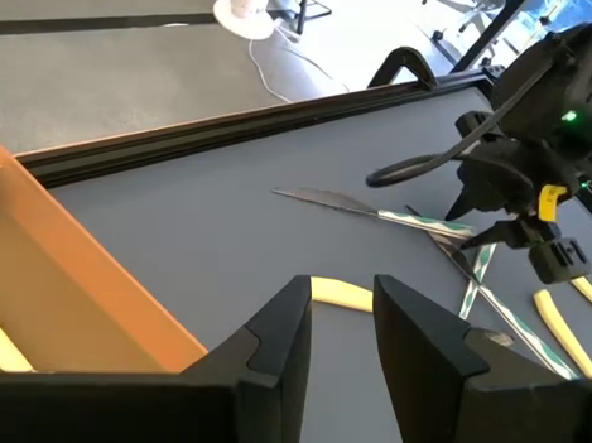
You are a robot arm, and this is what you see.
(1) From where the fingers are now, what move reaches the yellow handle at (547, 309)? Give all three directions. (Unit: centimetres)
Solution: right by 24.7 cm, down by 18.0 cm, forward by 27.5 cm
